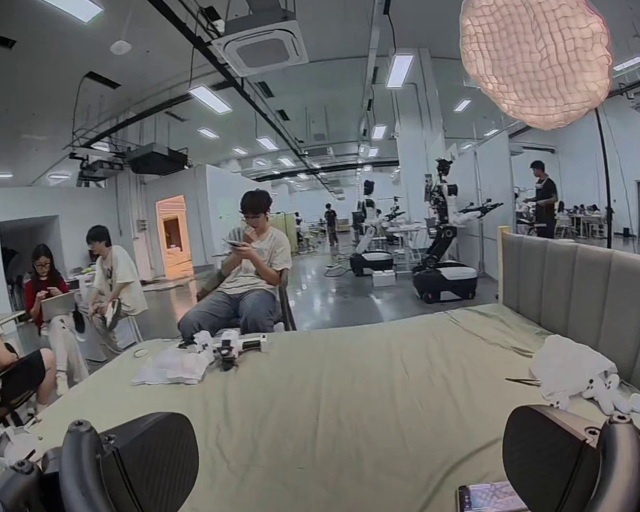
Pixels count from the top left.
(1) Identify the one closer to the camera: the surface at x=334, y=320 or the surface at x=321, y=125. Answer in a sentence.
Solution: The surface at x=334, y=320 is in front.
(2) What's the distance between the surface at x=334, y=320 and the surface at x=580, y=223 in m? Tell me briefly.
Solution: Looks like 9.23 m.
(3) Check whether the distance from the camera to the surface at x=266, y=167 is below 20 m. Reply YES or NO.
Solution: YES.
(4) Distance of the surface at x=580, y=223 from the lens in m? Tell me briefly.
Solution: Around 6.20 m.
